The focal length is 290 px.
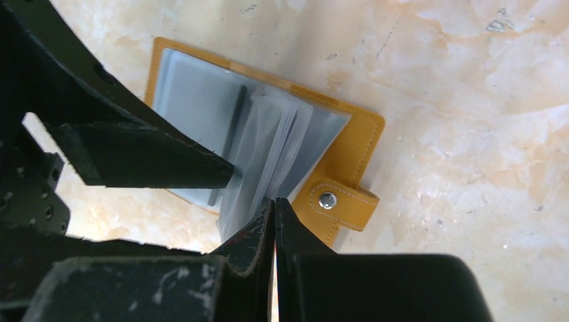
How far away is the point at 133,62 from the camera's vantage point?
8.31 inches

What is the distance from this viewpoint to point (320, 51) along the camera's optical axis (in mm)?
176

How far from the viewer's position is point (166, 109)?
0.672ft

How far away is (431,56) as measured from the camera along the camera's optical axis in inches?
6.33

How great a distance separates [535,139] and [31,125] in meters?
0.365

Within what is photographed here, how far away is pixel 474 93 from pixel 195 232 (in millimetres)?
203

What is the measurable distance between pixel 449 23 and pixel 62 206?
0.709ft

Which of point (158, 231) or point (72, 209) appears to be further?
point (72, 209)

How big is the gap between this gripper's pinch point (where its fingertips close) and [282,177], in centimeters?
1.7

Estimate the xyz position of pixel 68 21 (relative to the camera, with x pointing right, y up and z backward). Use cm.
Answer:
(-16.7, 10.9, -22.1)

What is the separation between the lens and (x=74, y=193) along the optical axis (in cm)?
24.6

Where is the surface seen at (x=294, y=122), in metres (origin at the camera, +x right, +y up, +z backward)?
(0.005, 0.021, -0.154)

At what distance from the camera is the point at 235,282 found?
0.121 feet

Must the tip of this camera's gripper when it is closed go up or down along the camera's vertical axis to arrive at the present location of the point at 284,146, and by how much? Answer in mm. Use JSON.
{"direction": "up", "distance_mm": 29}

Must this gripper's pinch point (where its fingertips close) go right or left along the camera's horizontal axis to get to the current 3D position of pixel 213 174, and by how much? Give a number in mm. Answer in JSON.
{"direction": "left", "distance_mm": 32}

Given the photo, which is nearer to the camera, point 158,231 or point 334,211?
point 334,211

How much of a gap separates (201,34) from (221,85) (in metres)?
0.039

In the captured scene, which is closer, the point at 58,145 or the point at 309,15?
the point at 58,145

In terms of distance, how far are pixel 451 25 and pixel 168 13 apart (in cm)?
17.9

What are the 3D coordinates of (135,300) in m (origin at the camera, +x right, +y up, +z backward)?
(-0.016, -0.015, -0.031)

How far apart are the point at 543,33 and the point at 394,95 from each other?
0.076 m

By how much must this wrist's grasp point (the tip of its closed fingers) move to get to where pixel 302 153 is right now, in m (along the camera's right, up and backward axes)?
(0.014, 0.026, -0.014)

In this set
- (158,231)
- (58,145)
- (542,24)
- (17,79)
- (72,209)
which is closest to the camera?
(17,79)

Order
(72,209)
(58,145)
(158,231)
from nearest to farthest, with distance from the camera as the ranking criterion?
(58,145)
(158,231)
(72,209)

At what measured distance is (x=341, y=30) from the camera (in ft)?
0.561

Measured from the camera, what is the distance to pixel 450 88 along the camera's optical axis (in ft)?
0.527

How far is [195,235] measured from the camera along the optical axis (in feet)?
0.720
